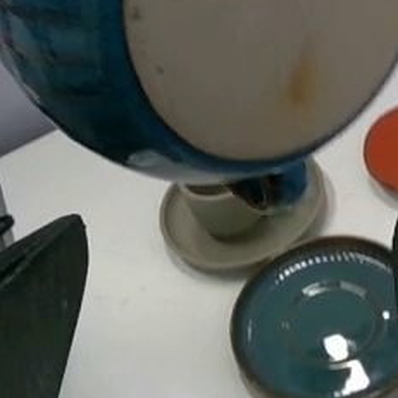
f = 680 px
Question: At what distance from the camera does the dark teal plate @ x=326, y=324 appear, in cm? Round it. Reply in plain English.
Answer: From the viewpoint of this photo, the dark teal plate @ x=326, y=324 is 48 centimetres away.

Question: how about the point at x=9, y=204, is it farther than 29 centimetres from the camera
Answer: Yes.

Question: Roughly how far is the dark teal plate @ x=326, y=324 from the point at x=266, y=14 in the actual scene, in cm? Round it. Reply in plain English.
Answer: As the crow flies, the dark teal plate @ x=326, y=324 to the point at x=266, y=14 is 39 centimetres.

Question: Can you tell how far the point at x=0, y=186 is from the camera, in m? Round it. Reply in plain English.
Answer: Looking through the camera, the point at x=0, y=186 is about 0.72 metres away.

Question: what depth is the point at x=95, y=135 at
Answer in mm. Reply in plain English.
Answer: Looking through the camera, the point at x=95, y=135 is about 117 millimetres away.

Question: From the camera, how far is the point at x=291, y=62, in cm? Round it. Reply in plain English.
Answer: Seen from the camera, the point at x=291, y=62 lies at a depth of 11 centimetres.

